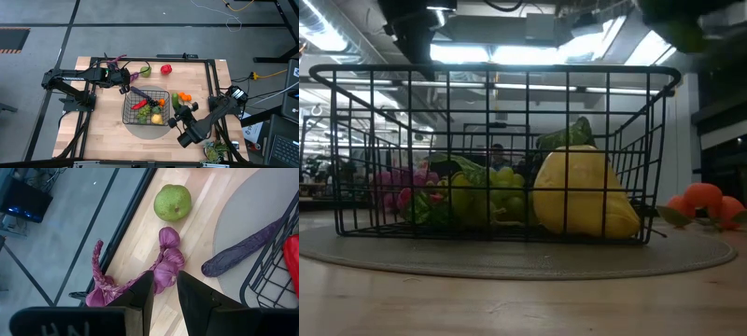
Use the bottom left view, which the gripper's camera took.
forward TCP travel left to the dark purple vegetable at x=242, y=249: 15 cm
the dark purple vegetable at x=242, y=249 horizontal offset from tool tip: right: 15 cm
